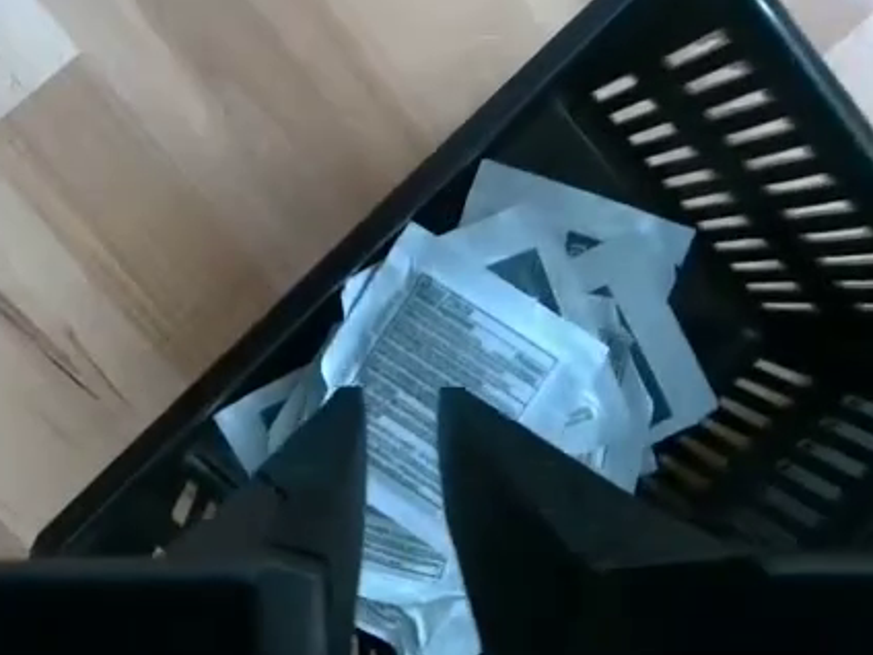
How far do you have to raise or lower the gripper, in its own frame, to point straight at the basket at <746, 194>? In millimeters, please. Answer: Up: 26 mm.
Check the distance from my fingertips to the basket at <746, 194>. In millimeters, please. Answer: 95 mm.
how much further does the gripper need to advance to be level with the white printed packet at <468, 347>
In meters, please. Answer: 0.030 m.
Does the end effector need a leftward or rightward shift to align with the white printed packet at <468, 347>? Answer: Right.
